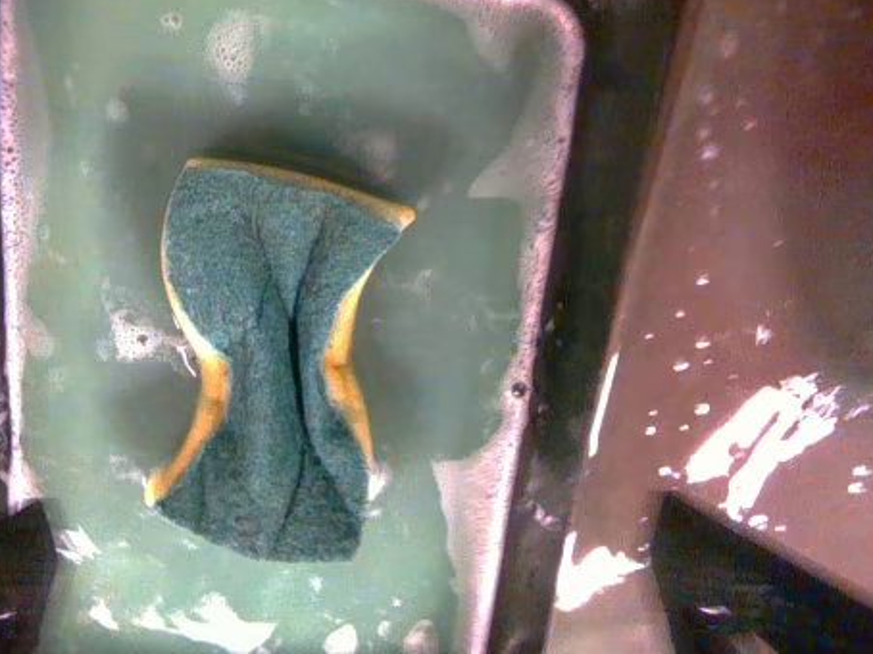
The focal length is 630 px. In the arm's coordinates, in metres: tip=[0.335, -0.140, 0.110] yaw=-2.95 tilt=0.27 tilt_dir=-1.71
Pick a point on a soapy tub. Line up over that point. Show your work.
Soapy tub: at (573, 75)
Spot straight below the gripper: (326, 359)
Error right in the picture ≈ 0.079 m
Error up in the picture ≈ 0.087 m
Picture right, in the arm's axes = (cos(yaw), sin(yaw)) = (cos(-2.95), sin(-2.95)) = (-0.982, -0.190)
Picture up, in the arm's axes = (-sin(yaw), cos(yaw)) = (0.190, -0.982)
Move = error right · picture right + error up · picture up = 0.079 · (-0.982, -0.190) + 0.087 · (0.190, -0.982) = (-0.061, -0.100) m
Target = tip + move = (0.335, -0.140) + (-0.061, -0.100) = (0.274, -0.240) m
Length of the move = √((-0.061)² + (-0.100)²) = 0.117 m
Already lined up (within 0.02 m)? 0.117 ≥ 0.02, so no
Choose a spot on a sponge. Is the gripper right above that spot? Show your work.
Sponge: at (270, 356)
Spot straight below the gripper: (326, 359)
Error right in the picture ≈ -0.017 m
Error up in the picture ≈ 0.002 m
Picture right, in the arm's axes = (cos(yaw), sin(yaw)) = (cos(-2.95), sin(-2.95)) = (-0.982, -0.190)
Picture up, in the arm's axes = (-sin(yaw), cos(yaw)) = (0.190, -0.982)
Move = error right · picture right + error up · picture up = -0.017 · (-0.982, -0.190) + 0.002 · (0.190, -0.982) = (0.017, 0.001) m
Target = tip + move = (0.335, -0.140) + (0.017, 0.001) = (0.352, -0.139) m
Length of the move = √(0.017² + 0.001²) = 0.017 m
Lined up (within 0.02 m)? 0.017 < 0.02, so yes
